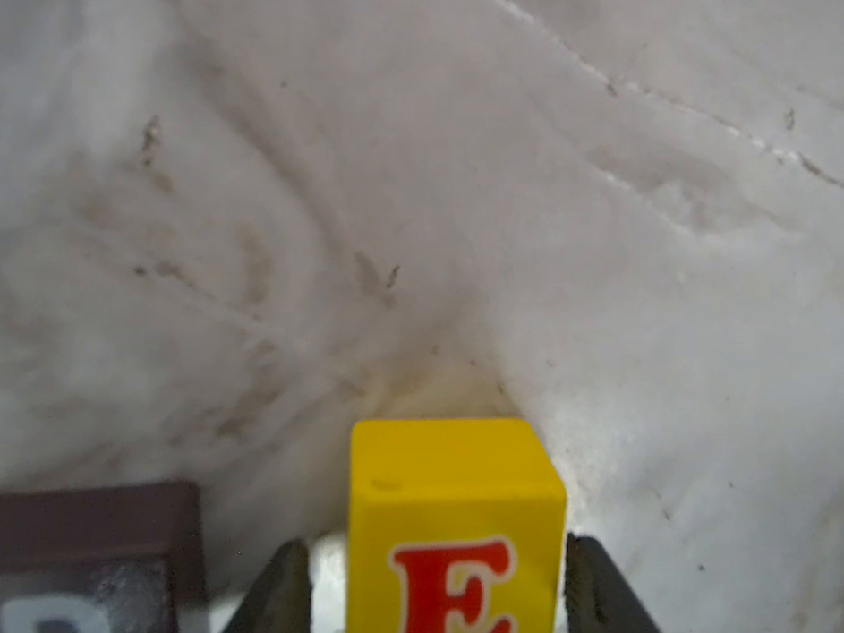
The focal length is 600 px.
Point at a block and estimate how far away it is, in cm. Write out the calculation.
Pixel: (453, 485)
Edge pixels: (349, 552), (560, 557)
Apparent size = √((560 − 349)² + (557 − 552)²) = 211 px
Actual size ≈ 2.8 cm
Distance from the camera = focal length × actual size ÷ apparent size = 600 × 2.8 ÷ 211 = 8.0 cm
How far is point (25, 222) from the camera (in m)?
0.08
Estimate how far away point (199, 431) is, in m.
0.09
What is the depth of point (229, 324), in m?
0.09
